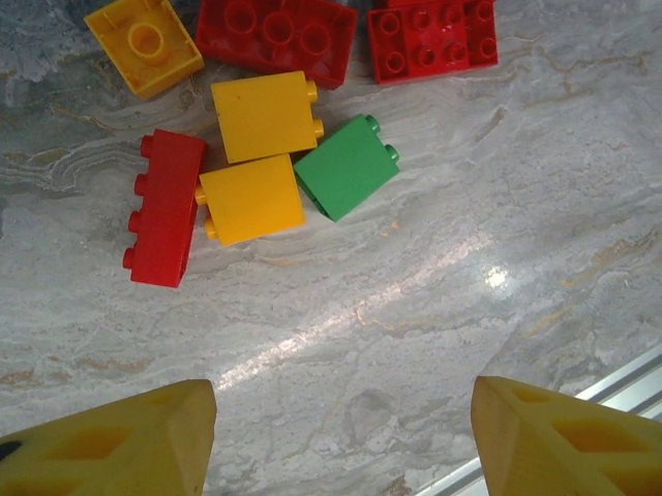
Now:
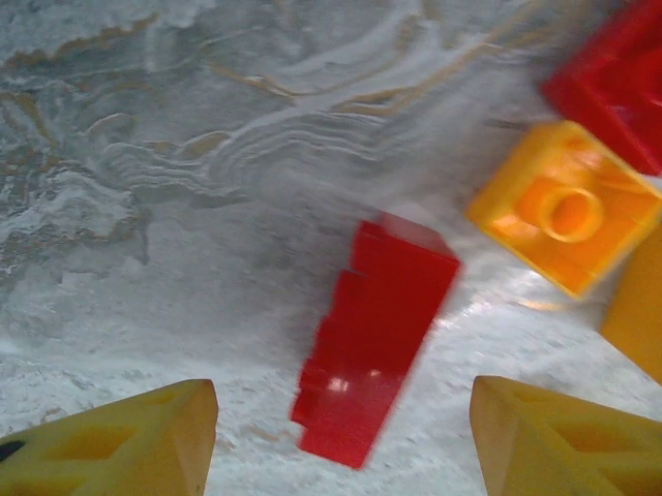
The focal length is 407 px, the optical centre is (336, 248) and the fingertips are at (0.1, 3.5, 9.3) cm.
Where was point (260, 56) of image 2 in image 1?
[90, 104]
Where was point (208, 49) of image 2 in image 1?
[53, 96]
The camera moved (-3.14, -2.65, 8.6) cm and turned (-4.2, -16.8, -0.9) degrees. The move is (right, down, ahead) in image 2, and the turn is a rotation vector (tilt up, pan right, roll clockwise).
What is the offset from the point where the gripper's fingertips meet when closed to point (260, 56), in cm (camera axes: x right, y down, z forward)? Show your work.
Match in image 1: (90, 104)
Lens distortion: small, but the parallax is too slight for a reliable depth
Depth by eye ≈ 11.1 cm
Right of the camera = (x - centre x) · depth / focal length = (260 - 336) · 11.1 / 407 = -2.1 cm
Down from the camera = (y - centre y) · depth / focal length = (56 - 248) · 11.1 / 407 = -5.2 cm
Offset = (right, down, depth) - fingertips = (-2.1, -5.2, 11.1) - (0.1, 3.5, 9.3) = (-2.2, -8.7, 1.8) cm
Between the fingers? no
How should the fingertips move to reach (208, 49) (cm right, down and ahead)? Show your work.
Match in image 1: (53, 96)
Lens distortion: small
With the camera's turn undone = (53, 96) rotated by (4.2, 16.8, 0.9) degrees = (201, 82)
Parallax in y = 82 - 49 = 33 px
Pixels from centre = 82 - 248 = -166 px
Depth = (focal length · move down - pixels from centre · move ahead) / parallax = (407 · (-2.65) - (-166) · 8.6) / 33 = (-1078.55 - (-1427.6)) / 33 = 349.05 / 33 = 10.6 cm
Right of the camera = (x - centre x) · depth / focal length = (208 - 336) · 10.6 / 407 = -3.3 cm
Down from the camera = (y - centre y) · depth / focal length = (49 - 248) · 10.6 / 407 = -5.2 cm
Offset = (right, down, depth) - fingertips = (-3.3, -5.2, 10.6) - (0.1, 3.5, 9.3) = (-3.4, -8.7, 1.3) cm
Between the fingers? no
